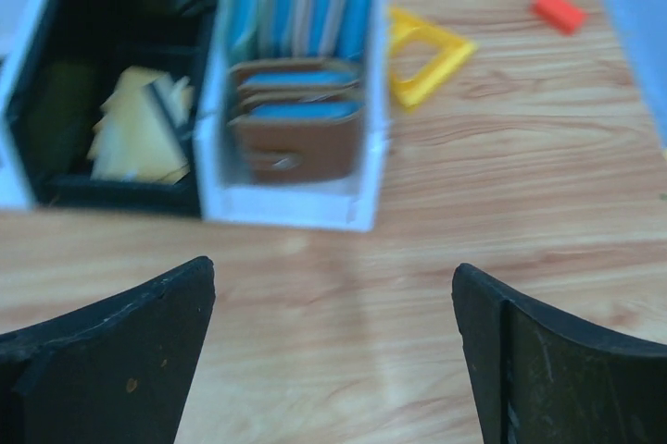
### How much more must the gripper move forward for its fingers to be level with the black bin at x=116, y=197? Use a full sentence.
The approach depth from the fingertips to the black bin at x=116, y=197 is about 0.105 metres.

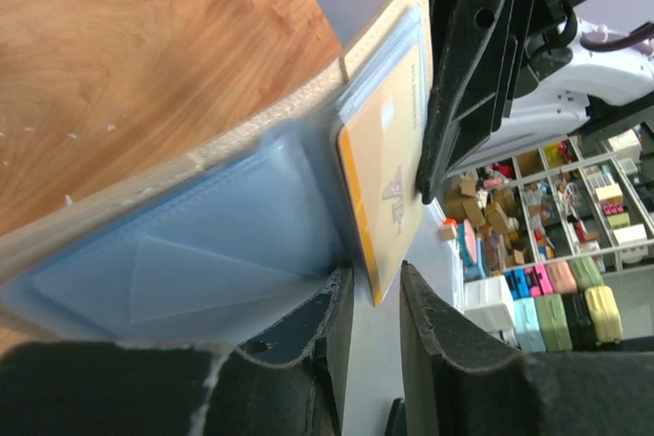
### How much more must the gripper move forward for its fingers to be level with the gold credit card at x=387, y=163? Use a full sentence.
The approach depth from the fingertips to the gold credit card at x=387, y=163 is about 0.021 metres.

